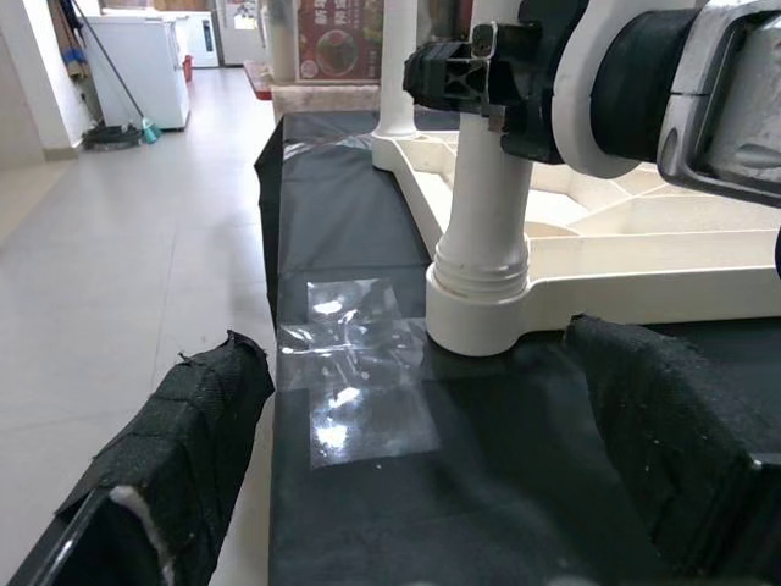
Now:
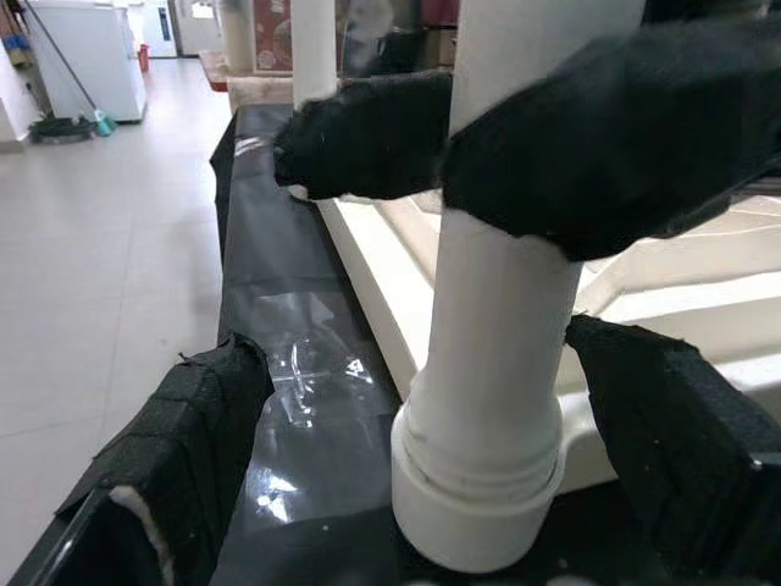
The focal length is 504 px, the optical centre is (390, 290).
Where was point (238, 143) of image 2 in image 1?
[286, 147]
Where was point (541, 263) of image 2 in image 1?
moved
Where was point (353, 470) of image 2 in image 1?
[401, 424]
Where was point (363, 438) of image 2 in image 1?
[409, 399]
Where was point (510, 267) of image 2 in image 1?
moved
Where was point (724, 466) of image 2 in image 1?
on the gripper
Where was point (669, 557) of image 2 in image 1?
on the gripper
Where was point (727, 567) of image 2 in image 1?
on the gripper
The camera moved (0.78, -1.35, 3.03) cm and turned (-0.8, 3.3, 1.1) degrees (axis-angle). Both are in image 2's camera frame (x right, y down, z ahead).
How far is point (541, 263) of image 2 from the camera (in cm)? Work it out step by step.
Same point in image 1: it moved, so can't triangulate
Depth by eye ≈ 9.8 cm
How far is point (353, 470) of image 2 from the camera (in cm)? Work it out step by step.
Same point in image 1: (401, 424)
Lens distortion: small
Corrected for the turn = (401, 424) rotated by (0.8, -3.3, -1.1) degrees = (374, 417)
Shift in y = 417 − 470 = -53 px
Pixels from centre = 417 − 290 = 127 px
Depth = (focal length × move down − pixels from centre × move ahead) / shift = (504 × (-1.35) − 127 × 3.03) / (-53) = (-680.4 − 384.81) / (-53) = -1065.21 / (-53) = 20.1 cm
